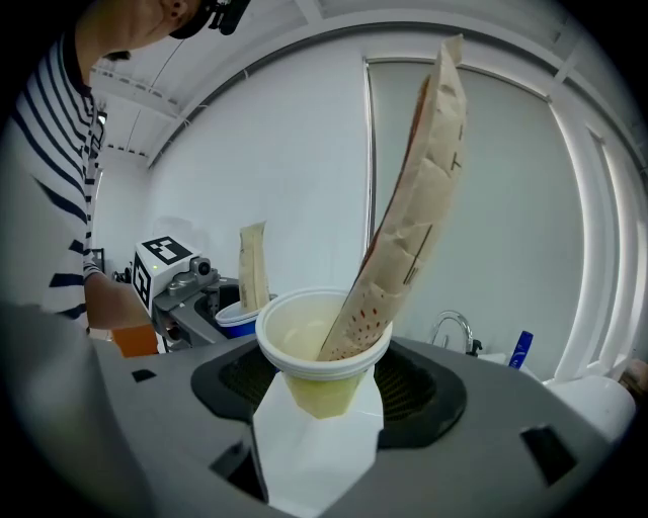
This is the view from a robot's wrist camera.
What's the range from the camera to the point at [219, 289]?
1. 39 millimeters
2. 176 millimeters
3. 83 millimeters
2.
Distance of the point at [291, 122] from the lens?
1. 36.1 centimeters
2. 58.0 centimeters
2.
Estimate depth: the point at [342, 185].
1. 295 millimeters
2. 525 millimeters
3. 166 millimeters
2.
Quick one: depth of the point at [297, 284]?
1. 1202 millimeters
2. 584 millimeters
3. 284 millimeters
2.
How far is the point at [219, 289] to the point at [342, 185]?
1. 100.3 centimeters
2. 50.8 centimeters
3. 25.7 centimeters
2.
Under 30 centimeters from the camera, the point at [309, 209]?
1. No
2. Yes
1.
